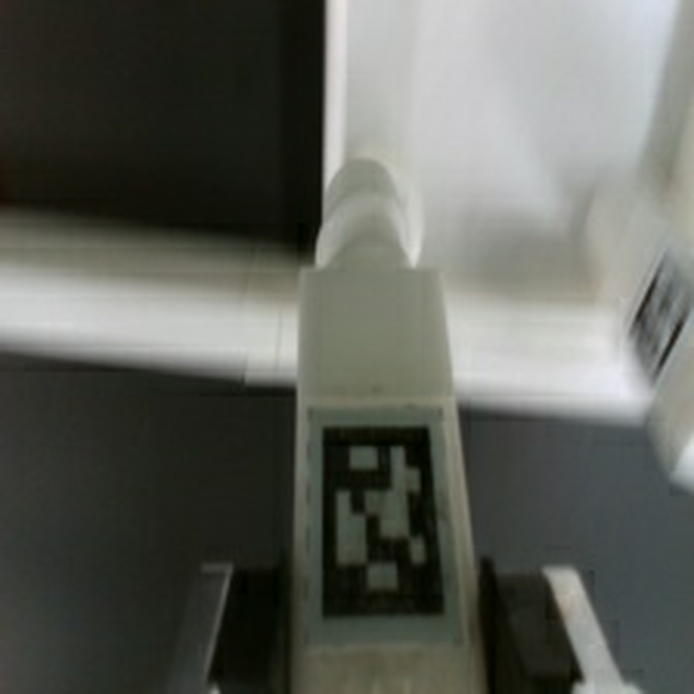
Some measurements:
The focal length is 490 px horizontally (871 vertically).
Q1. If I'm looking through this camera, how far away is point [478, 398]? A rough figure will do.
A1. It's about 275 millimetres away.

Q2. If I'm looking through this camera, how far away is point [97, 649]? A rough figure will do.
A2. It's about 349 millimetres away.

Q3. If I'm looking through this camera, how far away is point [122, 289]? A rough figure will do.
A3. It's about 214 millimetres away.

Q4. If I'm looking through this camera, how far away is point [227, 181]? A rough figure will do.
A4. It's about 230 millimetres away.

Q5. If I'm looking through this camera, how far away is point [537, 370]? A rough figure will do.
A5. It's about 230 millimetres away.

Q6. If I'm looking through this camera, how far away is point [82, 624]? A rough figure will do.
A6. It's about 340 millimetres away.

